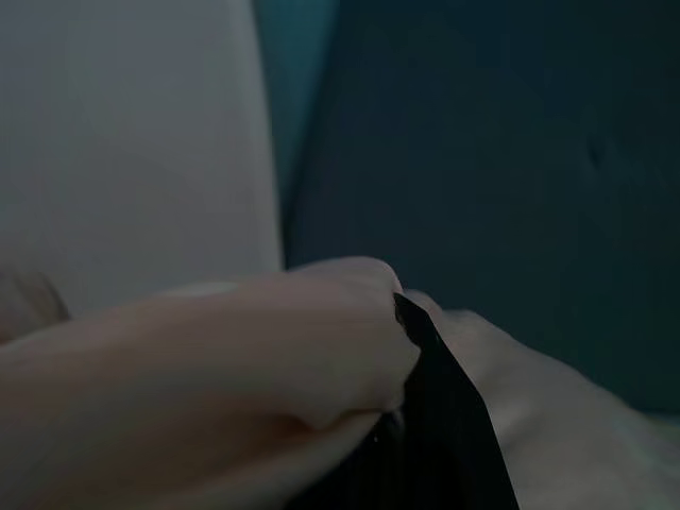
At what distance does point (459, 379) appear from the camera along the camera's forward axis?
0.230 ft

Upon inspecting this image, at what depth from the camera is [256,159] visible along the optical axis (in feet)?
1.24

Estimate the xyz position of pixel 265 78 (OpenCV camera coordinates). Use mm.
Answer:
(-60, -138, 350)

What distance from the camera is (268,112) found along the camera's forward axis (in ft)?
1.21

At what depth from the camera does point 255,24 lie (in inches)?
13.21

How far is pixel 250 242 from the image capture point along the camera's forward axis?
1.318ft

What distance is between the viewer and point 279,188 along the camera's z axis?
15.58 inches

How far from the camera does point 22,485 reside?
121 mm

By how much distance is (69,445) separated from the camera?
12.2 cm

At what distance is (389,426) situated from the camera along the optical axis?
6.9cm
